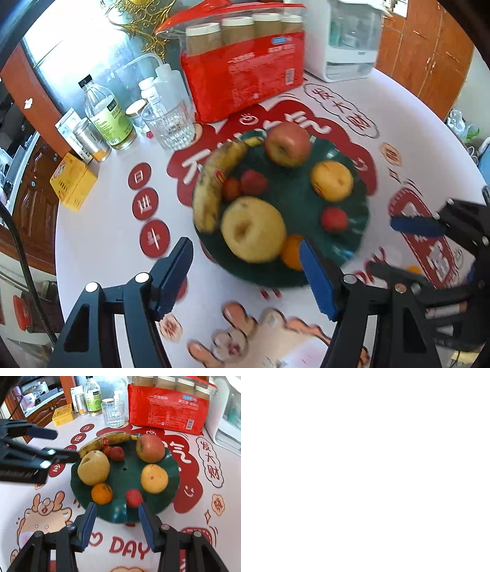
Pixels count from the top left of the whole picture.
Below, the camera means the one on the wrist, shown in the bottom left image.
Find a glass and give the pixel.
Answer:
(113, 413)

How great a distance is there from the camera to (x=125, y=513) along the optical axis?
7.62 inches

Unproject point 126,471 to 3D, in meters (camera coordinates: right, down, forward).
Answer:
(0.013, -0.006, 0.255)

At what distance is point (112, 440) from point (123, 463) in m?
0.07

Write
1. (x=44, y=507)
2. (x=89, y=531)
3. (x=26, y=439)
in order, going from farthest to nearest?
(x=26, y=439) → (x=44, y=507) → (x=89, y=531)

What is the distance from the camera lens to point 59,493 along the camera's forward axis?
0.24 metres

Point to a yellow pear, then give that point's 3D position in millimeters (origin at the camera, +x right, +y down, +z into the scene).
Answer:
[154, 478], at (58, 8, 189)

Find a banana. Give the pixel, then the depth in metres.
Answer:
(109, 439), 0.274 metres

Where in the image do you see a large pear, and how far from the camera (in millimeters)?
(93, 468), 203 millimeters

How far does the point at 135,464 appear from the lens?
264mm

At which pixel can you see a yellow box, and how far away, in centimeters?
(62,414), 42.3 centimeters

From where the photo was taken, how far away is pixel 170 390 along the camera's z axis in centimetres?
23.9

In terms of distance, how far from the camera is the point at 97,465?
8.08 inches

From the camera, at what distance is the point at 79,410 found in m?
0.47

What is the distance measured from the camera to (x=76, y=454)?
0.432 ft

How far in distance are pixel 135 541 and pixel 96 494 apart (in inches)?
4.37

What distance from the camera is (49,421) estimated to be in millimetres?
1155

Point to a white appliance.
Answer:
(234, 412)

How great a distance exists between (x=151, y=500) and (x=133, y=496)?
4.1 cm

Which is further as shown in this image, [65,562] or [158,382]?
[158,382]

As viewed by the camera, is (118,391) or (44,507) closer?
(44,507)

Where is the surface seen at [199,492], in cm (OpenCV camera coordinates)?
(18.4, 4.3, 21.7)

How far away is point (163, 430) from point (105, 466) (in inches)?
10.86
